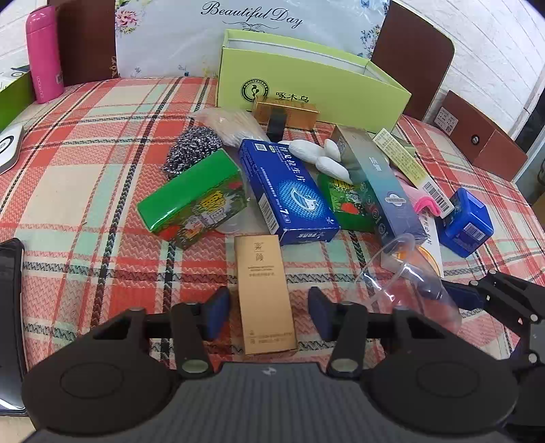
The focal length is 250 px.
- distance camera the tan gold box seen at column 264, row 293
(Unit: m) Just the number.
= 0.139
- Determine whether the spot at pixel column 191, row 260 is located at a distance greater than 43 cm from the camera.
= No.
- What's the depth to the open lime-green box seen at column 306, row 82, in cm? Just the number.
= 28.2
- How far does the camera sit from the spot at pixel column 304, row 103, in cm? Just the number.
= 30.0
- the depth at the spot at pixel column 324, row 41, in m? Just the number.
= 0.358
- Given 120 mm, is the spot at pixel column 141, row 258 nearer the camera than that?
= No.
